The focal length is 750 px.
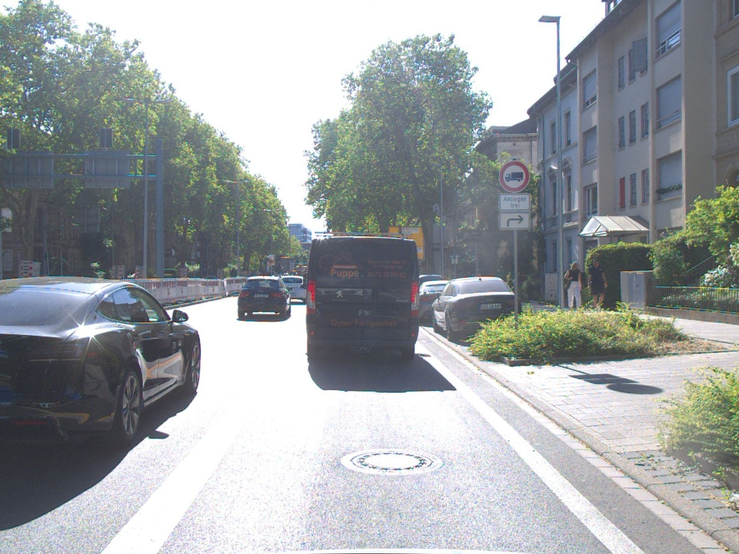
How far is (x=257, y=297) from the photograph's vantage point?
2541 cm

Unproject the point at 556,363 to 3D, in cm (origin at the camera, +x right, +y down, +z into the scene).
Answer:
(313, 138, 1247)

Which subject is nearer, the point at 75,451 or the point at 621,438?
the point at 75,451

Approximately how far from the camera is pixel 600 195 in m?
37.7

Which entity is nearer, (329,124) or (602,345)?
(602,345)

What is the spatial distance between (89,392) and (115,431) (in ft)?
1.93

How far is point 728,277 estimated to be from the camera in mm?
20489

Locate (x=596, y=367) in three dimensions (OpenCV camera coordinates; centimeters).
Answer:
(355, 135, 1170)

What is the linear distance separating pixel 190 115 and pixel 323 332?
65194 mm

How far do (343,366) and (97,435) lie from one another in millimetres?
7371

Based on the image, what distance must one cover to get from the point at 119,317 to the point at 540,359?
7.79 metres

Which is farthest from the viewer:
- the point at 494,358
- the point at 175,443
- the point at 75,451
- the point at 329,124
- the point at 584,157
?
the point at 329,124

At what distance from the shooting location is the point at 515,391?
1010 cm

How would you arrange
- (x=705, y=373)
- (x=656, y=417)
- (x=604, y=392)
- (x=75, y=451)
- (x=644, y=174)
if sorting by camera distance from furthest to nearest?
(x=644, y=174) → (x=604, y=392) → (x=656, y=417) → (x=705, y=373) → (x=75, y=451)

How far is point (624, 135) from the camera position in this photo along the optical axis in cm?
3635

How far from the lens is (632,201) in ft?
117

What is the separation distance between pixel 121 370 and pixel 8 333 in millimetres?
1255

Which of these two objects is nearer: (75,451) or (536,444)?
(75,451)

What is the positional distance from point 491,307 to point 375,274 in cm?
534

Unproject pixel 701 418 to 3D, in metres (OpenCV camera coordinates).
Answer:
(2.71, 1.10, 6.11)

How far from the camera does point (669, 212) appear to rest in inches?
1176

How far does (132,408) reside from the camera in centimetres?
682

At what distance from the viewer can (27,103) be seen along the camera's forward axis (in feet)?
140
